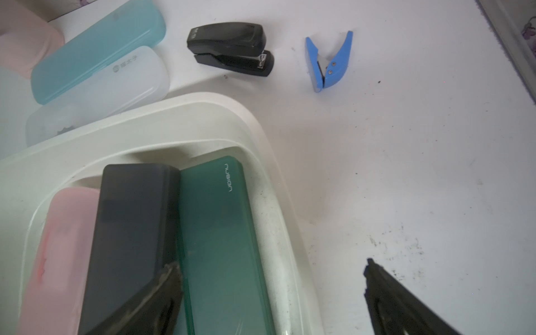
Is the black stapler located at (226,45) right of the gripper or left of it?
Left
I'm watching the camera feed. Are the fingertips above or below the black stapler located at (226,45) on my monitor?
Below
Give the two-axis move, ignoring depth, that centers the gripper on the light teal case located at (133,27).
Left by 20.1 centimeters and up by 13.6 centimeters
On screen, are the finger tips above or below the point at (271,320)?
Above
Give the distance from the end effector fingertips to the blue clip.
19.0 centimeters
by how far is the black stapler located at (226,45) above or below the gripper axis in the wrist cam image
Up by 10.7 centimeters
